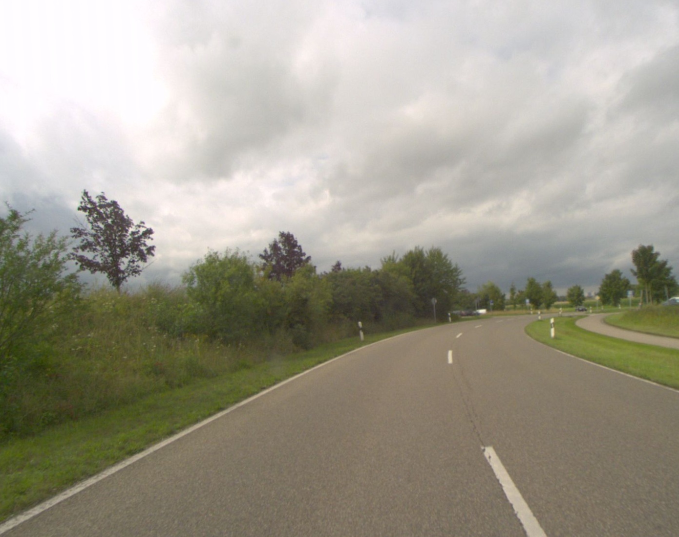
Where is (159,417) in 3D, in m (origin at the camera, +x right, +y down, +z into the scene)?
(-3.07, 2.60, 7.83)

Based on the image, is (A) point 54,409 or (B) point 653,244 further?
(B) point 653,244

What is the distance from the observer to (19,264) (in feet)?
27.1

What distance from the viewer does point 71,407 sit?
758cm

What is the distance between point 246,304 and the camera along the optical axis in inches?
634

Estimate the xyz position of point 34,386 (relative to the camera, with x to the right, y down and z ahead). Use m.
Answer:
(-5.44, 2.17, 8.47)

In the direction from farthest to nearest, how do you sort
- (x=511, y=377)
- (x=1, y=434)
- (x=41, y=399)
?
(x=511, y=377)
(x=41, y=399)
(x=1, y=434)

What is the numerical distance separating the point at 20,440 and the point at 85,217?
14.9 metres

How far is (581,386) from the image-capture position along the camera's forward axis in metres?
8.75

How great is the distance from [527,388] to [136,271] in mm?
16693

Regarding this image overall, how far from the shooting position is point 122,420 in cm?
767

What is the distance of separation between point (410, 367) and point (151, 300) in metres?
9.55

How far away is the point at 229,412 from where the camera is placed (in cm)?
768

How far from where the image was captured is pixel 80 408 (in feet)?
25.5

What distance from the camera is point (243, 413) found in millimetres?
7433

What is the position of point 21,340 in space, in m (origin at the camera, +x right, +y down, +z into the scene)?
(-4.94, 1.17, 7.47)

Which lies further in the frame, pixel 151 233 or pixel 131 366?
pixel 151 233

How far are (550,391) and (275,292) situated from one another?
42.4ft

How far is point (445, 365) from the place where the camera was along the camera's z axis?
13.0m

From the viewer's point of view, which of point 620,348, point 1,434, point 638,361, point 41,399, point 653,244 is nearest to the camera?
point 1,434

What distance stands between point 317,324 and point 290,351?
5.73m

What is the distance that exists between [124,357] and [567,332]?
82.0 ft

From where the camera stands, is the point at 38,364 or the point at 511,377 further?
the point at 511,377
